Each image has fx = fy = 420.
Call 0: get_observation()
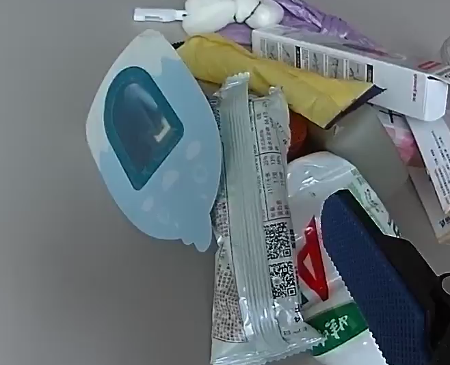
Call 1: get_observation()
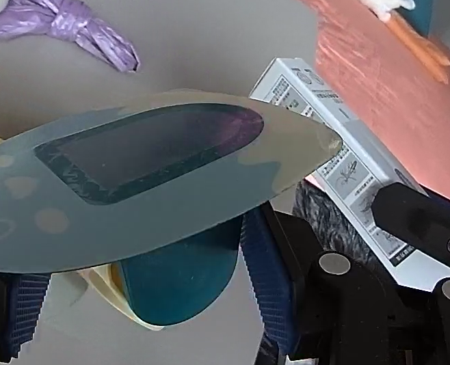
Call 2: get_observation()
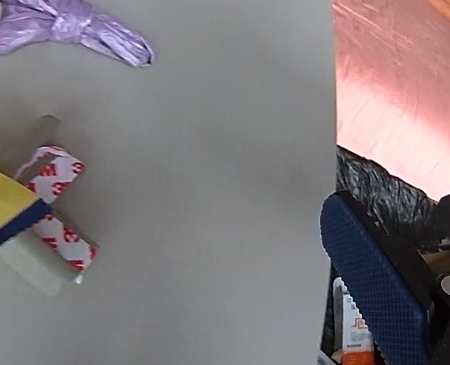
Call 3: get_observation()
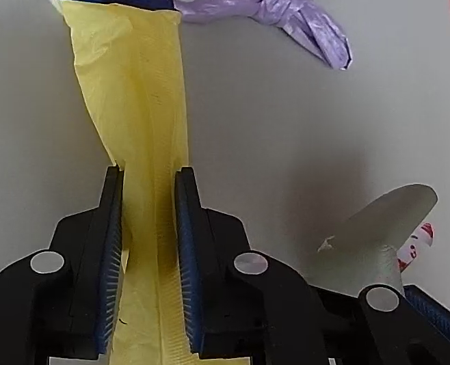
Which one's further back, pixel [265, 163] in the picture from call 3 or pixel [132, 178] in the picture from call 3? Pixel [265, 163] in the picture from call 3
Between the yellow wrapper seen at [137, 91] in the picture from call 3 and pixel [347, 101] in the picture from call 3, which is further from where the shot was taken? Pixel [347, 101] in the picture from call 3
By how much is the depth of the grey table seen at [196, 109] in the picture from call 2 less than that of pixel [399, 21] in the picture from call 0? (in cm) 11.6 centimeters
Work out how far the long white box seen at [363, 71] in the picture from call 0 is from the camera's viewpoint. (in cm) 22.2 centimeters
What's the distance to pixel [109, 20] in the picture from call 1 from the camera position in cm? 29.6 centimeters
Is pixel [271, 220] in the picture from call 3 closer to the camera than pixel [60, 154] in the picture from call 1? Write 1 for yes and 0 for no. 0
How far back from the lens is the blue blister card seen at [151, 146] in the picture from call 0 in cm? 18.8 centimeters
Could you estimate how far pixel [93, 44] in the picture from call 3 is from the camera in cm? 11.3 centimeters
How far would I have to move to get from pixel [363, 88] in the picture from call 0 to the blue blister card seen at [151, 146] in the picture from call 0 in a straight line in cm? 11.4 centimeters
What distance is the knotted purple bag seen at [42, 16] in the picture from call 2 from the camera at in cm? 22.1 centimeters
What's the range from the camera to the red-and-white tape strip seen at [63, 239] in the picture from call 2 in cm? 17.6 centimeters
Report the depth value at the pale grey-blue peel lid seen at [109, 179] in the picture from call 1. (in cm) 8.2 centimeters
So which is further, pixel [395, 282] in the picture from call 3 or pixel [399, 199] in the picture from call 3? Pixel [399, 199] in the picture from call 3
